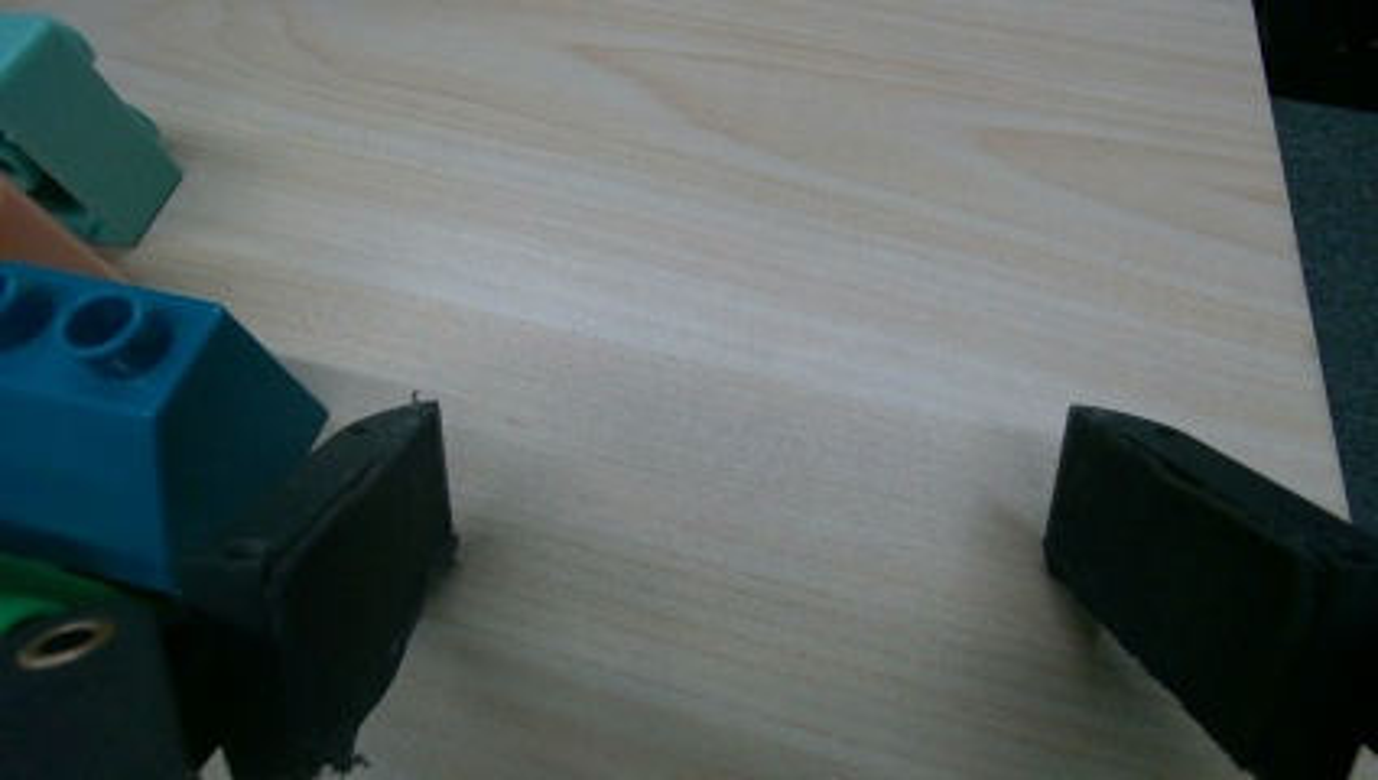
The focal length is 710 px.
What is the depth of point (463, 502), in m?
0.10
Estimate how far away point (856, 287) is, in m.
0.12
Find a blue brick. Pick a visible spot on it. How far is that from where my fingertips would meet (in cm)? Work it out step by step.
Where the fingertips would meet: at (743, 430), depth ≈ 11.2 cm
Blue brick: at (160, 420), depth ≈ 7.9 cm
Ahead = object depth − fingertip depth = 7.9 − 11.2 = -3.3 cm
Right of the fingertips ≈ -6.8 cm
Down from the fingertips ≈ -0.3 cm
Straight-line distance = √(ahead² + right² + down²) = √((-3.3)² + (-6.8)² + (-0.3)²) = 7.6 cm
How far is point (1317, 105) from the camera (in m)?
1.04
